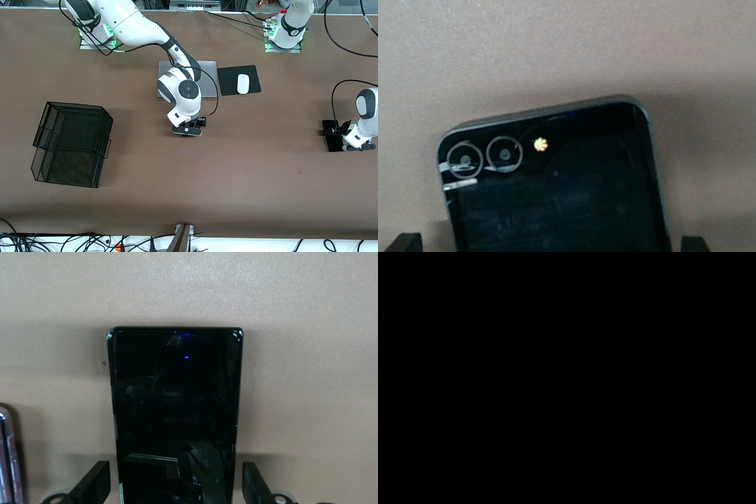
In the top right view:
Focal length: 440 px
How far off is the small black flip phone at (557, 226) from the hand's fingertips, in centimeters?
The small black flip phone at (557, 226) is 2.9 centimeters away.

